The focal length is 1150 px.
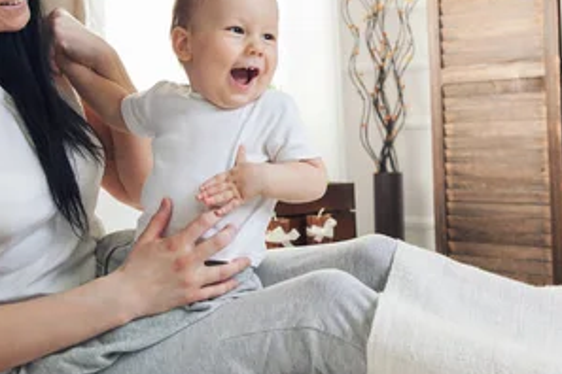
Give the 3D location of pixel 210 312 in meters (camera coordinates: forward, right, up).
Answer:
(1.49, -0.09, -0.16)

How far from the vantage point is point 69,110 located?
168 cm

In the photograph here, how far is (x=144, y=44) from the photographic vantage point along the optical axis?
3.70 m

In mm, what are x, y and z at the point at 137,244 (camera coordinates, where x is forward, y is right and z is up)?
(1527, -190, -76)

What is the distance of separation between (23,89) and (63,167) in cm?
13

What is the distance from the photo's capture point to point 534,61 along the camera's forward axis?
4026 millimetres

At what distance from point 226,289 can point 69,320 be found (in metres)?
0.22

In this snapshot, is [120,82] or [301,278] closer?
[301,278]

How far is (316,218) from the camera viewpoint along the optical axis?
3.48 meters

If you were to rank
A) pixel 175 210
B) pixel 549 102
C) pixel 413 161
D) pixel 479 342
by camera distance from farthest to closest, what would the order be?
pixel 413 161
pixel 549 102
pixel 175 210
pixel 479 342

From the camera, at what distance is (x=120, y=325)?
4.79 feet

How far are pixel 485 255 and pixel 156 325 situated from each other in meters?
2.97

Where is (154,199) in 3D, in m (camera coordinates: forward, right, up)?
(1.63, -0.18, -0.02)

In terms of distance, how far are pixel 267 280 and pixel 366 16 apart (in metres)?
3.43

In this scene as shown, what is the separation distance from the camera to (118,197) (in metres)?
1.96

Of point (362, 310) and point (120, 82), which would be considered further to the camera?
point (120, 82)

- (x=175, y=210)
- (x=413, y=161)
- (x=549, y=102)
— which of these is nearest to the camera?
(x=175, y=210)

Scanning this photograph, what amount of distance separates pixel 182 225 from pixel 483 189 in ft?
9.26

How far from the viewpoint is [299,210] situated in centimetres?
350

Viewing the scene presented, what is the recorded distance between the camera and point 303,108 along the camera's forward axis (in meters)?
4.72

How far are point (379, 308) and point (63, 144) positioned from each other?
542 millimetres

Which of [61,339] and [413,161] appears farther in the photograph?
[413,161]

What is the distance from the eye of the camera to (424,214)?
5.00 meters
